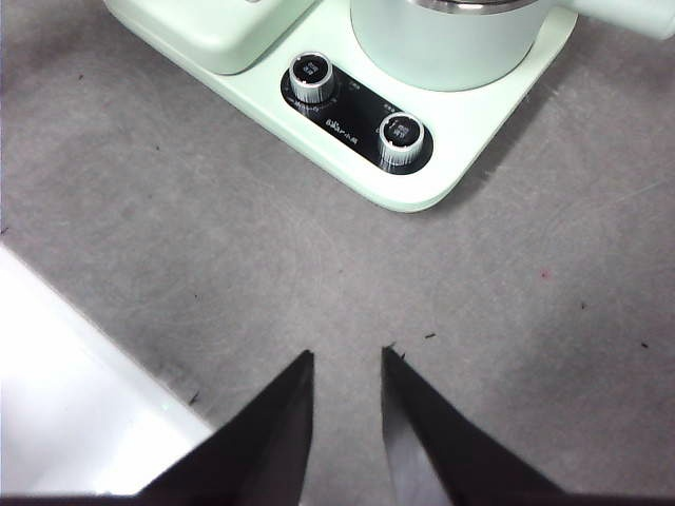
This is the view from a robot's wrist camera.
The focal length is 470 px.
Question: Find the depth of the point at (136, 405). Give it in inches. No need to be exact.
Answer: Its depth is about 14 inches.

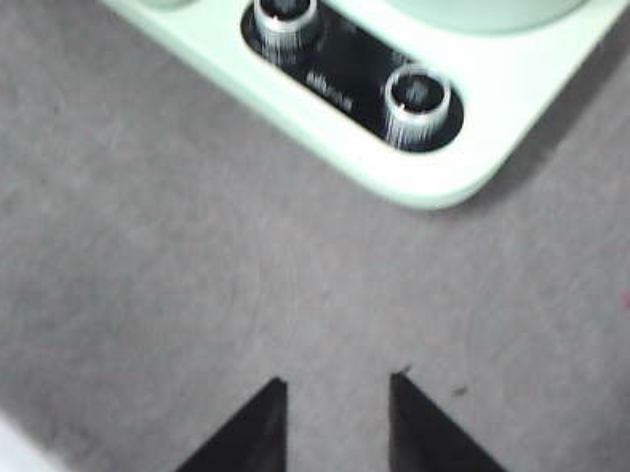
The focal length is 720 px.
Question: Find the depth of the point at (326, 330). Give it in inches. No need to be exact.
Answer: Its depth is about 15 inches.

